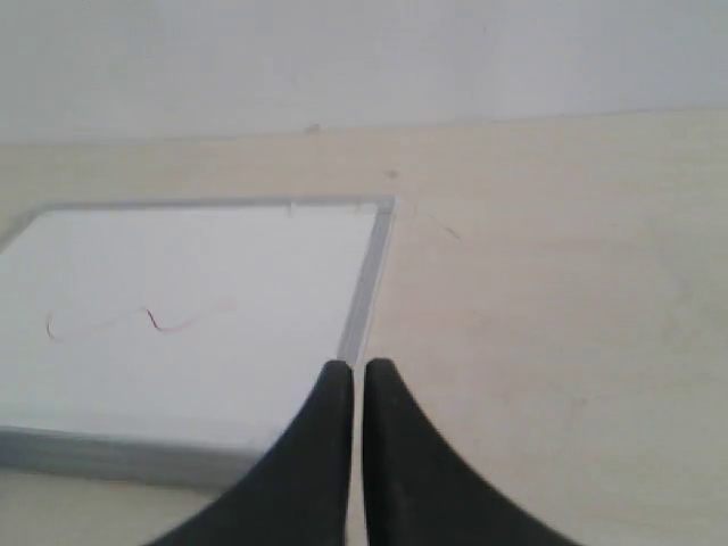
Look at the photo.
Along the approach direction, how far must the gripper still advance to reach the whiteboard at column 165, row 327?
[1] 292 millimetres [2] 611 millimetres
[1] 292 millimetres
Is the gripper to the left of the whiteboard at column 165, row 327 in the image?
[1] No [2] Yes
[1] No
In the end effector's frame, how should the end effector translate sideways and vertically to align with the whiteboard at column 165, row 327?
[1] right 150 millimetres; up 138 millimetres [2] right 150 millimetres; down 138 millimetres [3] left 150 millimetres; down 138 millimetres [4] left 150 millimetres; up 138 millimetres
[3] left 150 millimetres; down 138 millimetres
